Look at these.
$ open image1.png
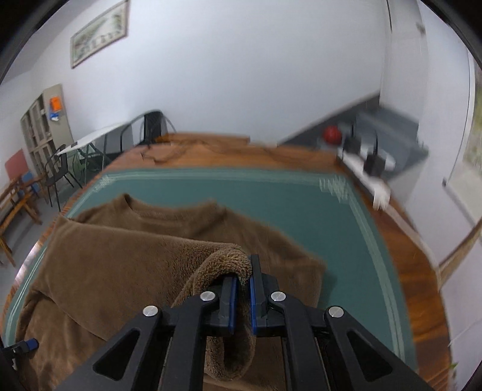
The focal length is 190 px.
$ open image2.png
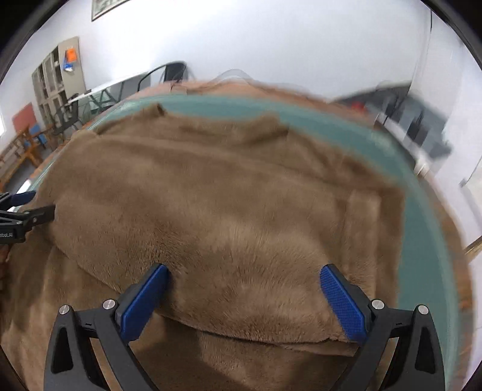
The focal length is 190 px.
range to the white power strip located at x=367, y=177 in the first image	398 mm
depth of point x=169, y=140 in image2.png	214 mm
